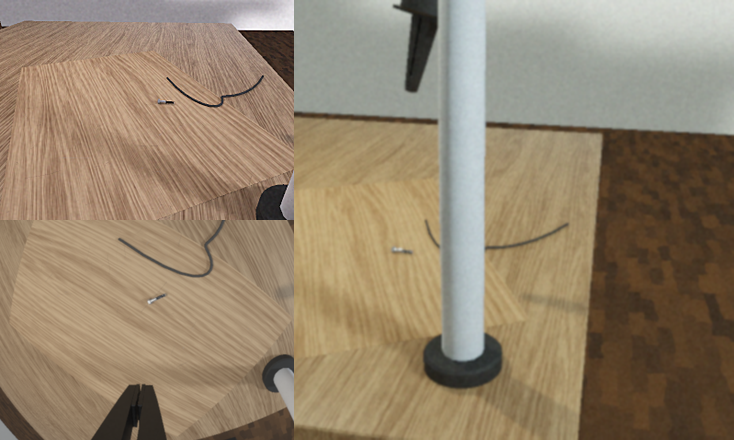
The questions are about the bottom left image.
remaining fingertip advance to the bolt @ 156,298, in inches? I'd say 9.9 in.
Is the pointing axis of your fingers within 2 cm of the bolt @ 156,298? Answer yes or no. No.
